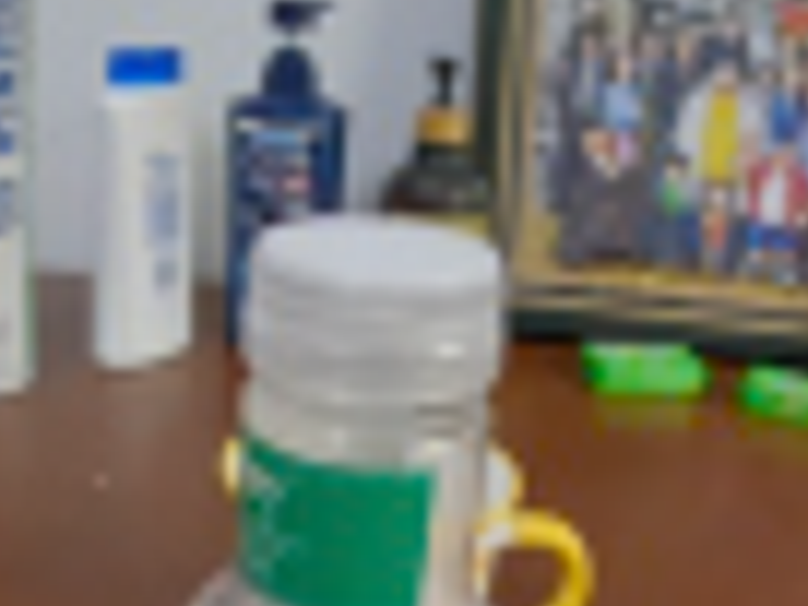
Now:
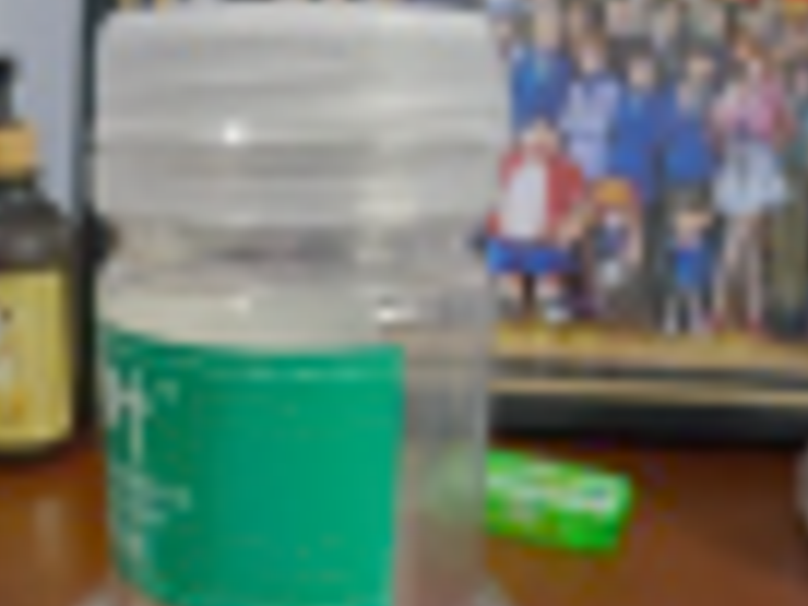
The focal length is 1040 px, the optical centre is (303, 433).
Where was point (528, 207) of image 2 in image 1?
[776, 203]
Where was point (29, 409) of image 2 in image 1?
hidden
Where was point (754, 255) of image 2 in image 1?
out of view
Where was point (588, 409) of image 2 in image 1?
out of view
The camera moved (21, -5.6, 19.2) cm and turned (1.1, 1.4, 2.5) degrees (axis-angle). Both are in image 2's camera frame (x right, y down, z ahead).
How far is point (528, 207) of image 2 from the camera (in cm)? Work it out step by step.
In image 1: (776, 203)
Lens distortion: too large to triangulate
Depth by eye: about 53.6 cm
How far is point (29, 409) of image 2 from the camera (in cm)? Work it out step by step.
In image 1: hidden, so can't triangulate
Depth by eye: about 50.1 cm
